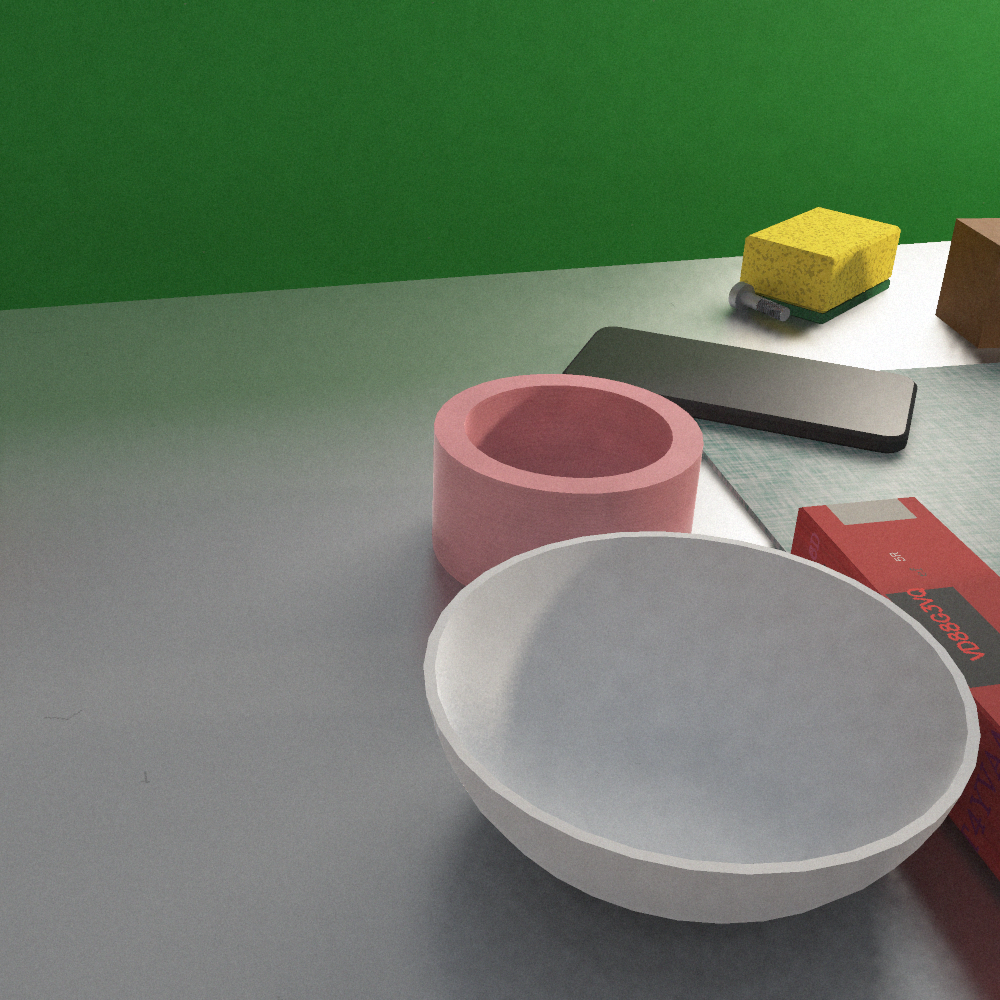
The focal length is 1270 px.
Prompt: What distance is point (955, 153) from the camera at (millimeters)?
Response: 964 mm

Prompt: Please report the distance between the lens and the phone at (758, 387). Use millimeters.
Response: 593 mm

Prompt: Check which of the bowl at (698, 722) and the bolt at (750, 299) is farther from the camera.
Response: The bolt

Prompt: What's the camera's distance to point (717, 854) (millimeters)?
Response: 340 mm

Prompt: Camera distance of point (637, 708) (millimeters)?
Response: 390 mm

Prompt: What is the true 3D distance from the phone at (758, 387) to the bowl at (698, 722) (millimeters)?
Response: 246 mm

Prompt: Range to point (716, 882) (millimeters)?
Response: 276 mm

